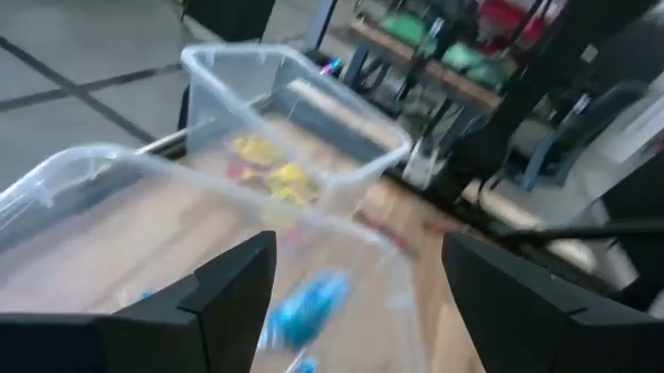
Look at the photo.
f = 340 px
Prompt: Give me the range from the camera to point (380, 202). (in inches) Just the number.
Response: 22.7

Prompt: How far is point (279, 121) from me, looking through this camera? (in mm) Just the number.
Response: 641

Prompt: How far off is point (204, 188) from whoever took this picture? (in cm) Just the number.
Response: 44.2

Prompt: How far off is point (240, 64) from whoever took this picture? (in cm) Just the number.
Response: 46.4

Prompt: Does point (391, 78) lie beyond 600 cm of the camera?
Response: no

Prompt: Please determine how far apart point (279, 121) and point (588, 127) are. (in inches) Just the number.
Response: 76.9

